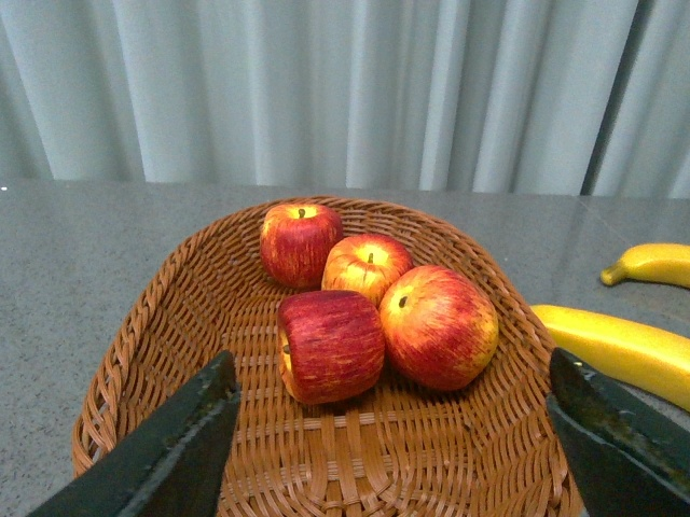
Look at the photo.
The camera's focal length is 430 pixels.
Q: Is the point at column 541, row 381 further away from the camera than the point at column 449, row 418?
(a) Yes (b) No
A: b
